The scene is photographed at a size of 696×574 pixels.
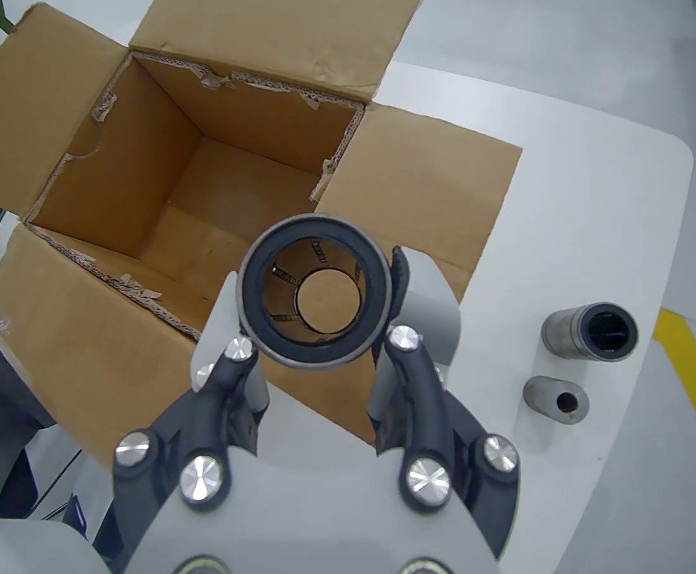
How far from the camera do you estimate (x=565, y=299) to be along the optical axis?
1.098ft

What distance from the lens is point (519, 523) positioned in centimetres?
30.3

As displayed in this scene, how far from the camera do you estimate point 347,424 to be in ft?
0.644

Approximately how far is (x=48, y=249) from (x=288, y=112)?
268 millimetres

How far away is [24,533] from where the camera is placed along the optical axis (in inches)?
11.77

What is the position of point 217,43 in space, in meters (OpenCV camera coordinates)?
(-0.129, -0.241, 0.269)

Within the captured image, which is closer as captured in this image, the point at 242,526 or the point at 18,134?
the point at 242,526

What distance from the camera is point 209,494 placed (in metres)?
0.055

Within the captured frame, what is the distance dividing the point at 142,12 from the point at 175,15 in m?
1.873

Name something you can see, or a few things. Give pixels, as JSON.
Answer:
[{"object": "hollow metal cylinder", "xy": [315, 294]}]

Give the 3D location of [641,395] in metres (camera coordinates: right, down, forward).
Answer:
(0.804, 0.297, 0.816)

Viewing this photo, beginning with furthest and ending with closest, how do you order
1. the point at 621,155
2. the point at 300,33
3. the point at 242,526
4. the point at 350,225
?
the point at 621,155 → the point at 300,33 → the point at 350,225 → the point at 242,526

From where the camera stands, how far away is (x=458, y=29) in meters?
1.184

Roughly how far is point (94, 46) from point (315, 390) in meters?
0.436

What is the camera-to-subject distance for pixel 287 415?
1.176 feet

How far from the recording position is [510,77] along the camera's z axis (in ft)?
3.620

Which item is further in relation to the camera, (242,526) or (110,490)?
(110,490)

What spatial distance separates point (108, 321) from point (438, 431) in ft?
0.919
